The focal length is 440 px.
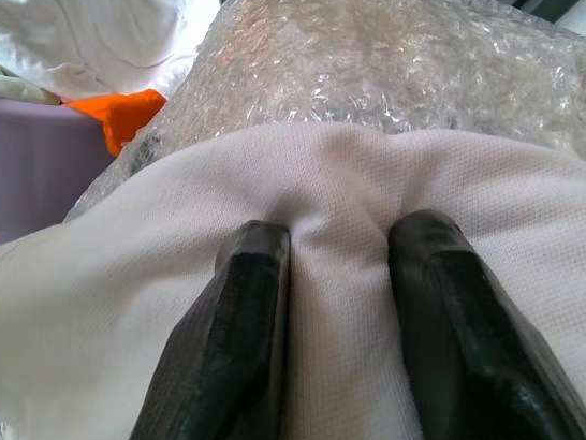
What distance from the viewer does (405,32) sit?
0.14 m

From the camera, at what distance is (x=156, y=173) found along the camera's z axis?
11.8 cm

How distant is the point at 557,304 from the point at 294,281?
0.170ft

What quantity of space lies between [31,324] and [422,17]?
0.15m

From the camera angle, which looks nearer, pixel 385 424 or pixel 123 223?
pixel 385 424

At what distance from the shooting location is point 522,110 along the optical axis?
0.13m

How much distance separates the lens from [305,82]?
0.425 feet

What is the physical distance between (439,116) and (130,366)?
101mm

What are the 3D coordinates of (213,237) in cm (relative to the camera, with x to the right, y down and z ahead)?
(-1.8, 0.4, 10.3)

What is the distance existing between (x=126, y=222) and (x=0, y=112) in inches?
13.08

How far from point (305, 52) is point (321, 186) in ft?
0.21

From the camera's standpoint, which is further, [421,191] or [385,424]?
[421,191]

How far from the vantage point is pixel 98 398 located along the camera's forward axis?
100mm

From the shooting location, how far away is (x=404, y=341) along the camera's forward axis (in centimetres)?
8.1

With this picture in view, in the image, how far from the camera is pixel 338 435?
7.2 centimetres

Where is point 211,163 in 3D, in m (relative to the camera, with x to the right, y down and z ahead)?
(-0.020, -0.014, 0.108)

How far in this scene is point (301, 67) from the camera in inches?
5.30

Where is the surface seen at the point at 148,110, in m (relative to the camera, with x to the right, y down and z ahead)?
(-0.126, -0.097, 0.385)

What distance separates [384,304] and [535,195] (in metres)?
0.04

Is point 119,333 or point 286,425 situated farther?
point 119,333

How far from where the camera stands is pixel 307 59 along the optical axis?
0.446 ft
